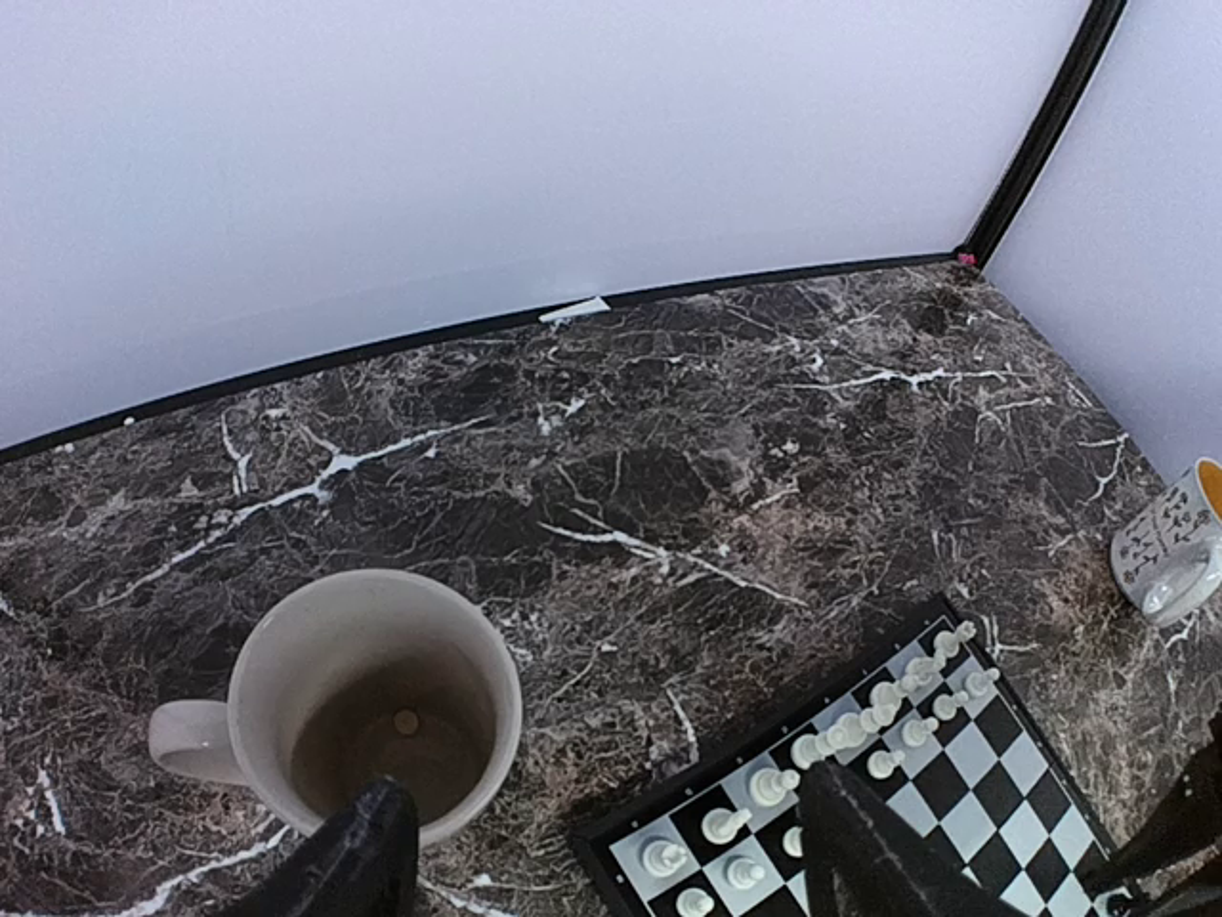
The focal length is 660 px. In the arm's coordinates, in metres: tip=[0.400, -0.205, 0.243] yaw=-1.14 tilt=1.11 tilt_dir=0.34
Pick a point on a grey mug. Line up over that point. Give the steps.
Grey mug: at (373, 698)
Where the gripper would land: (523, 876)
Error right in the image: about -0.074 m
Error up in the image: about 0.074 m
Image right, in the arm's axes = (cos(yaw), sin(yaw)) = (cos(-1.14), sin(-1.14)) = (0.418, -0.909)
Image up, in the arm's axes = (-sin(yaw), cos(yaw)) = (0.909, 0.418)
Move = error right * image right + error up * image up = -0.074 * (0.418, -0.909) + 0.074 * (0.909, 0.418) = (0.036, 0.098) m
Target = tip + move = (0.400, -0.205) + (0.036, 0.098) = (0.436, -0.107) m
Distance to move = sqrt(0.036^2 + 0.098^2) = 0.104 m
Lined up to begin with (within 0.02 m)? 0.104 >= 0.02, so no
